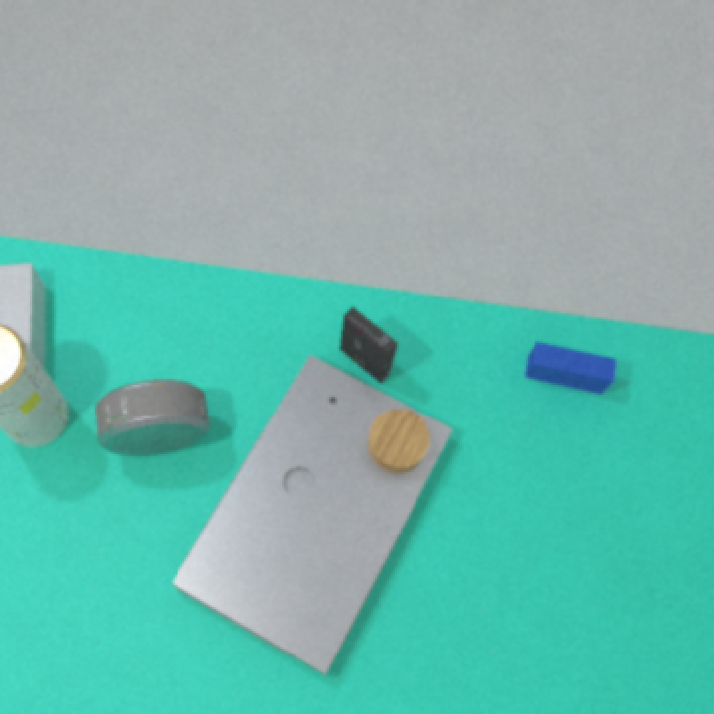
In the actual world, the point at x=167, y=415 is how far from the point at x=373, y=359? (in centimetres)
17

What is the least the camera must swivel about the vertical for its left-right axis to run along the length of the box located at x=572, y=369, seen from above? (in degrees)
12

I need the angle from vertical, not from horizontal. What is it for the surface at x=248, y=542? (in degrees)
90

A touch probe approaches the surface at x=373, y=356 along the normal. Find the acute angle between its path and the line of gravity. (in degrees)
90

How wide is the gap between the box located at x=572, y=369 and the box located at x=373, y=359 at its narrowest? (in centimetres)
11

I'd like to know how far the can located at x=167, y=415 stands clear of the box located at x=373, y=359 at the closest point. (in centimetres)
12

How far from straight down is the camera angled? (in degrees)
22

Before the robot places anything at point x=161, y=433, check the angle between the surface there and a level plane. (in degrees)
89

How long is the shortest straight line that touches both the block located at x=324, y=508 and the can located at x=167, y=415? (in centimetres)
4

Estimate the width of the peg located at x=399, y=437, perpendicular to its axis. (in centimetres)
5

